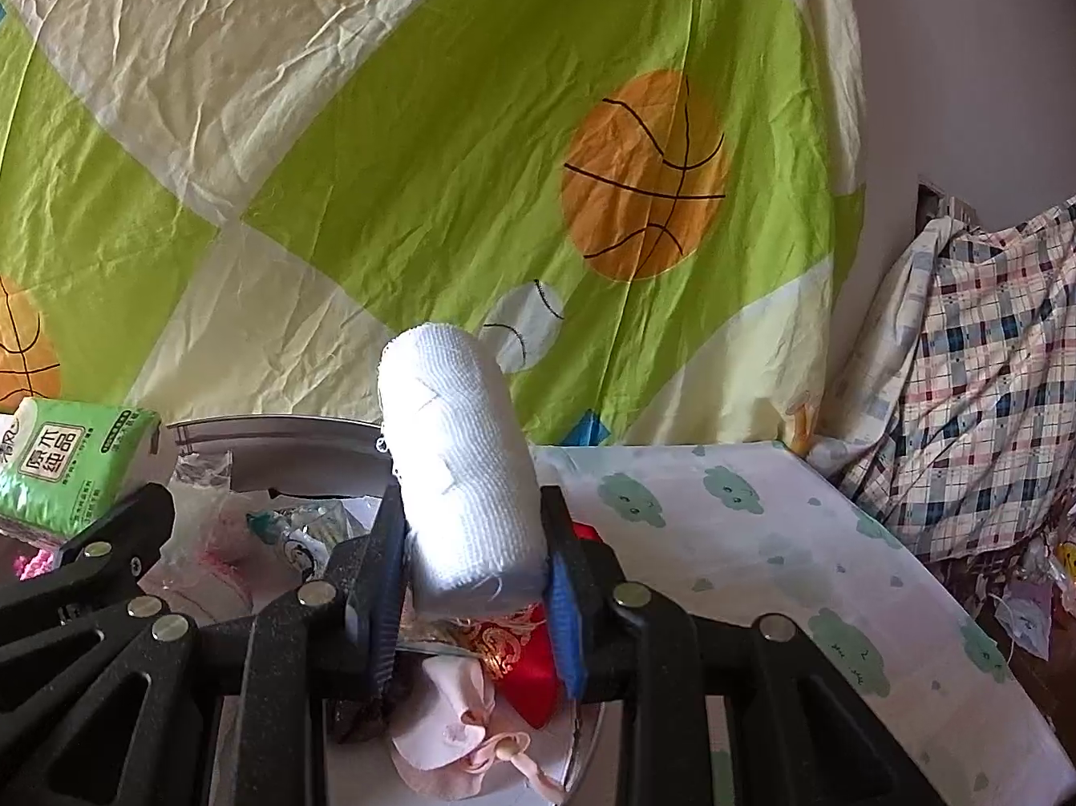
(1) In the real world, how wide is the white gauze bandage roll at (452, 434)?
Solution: I'd put it at 3.1 centimetres.
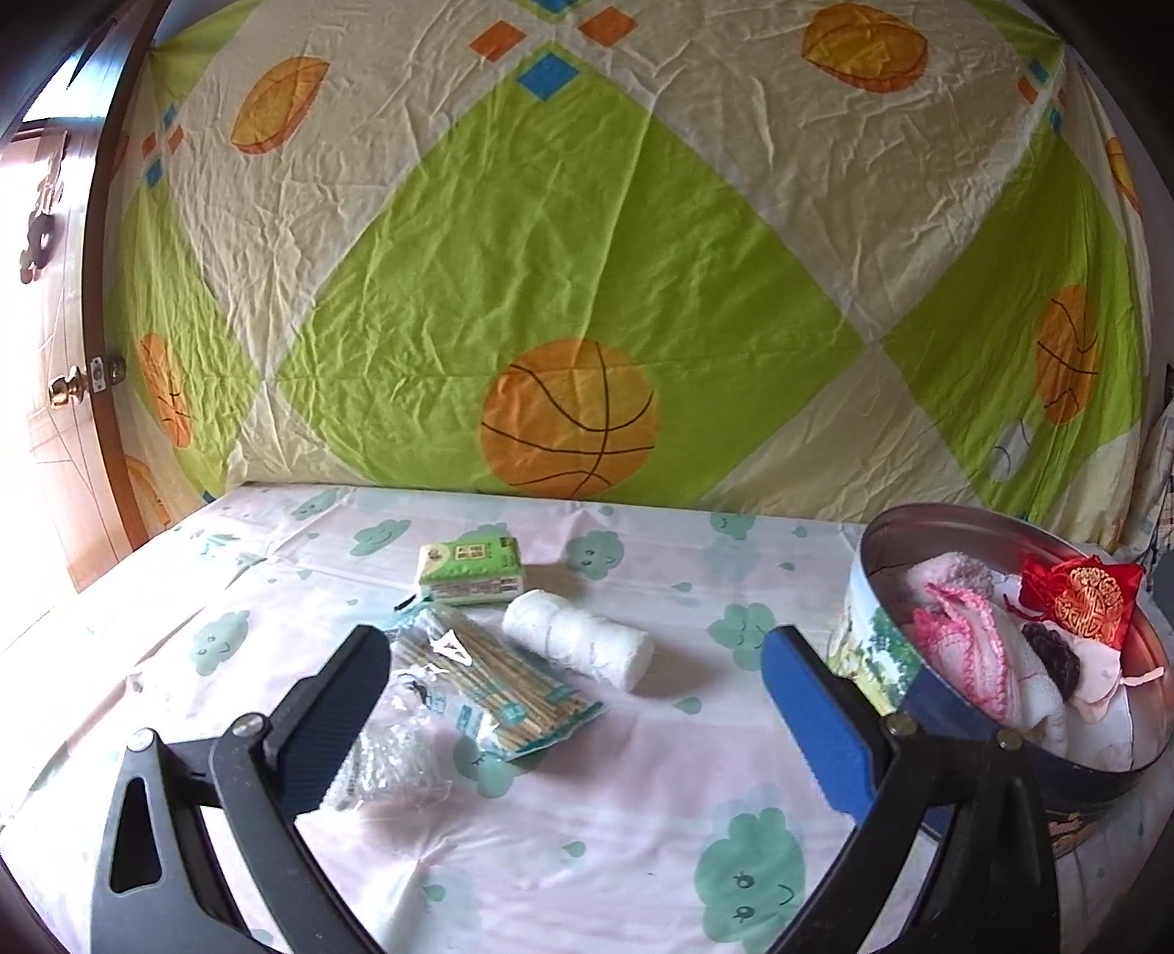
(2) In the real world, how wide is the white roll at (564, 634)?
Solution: I'd put it at 3.1 centimetres.
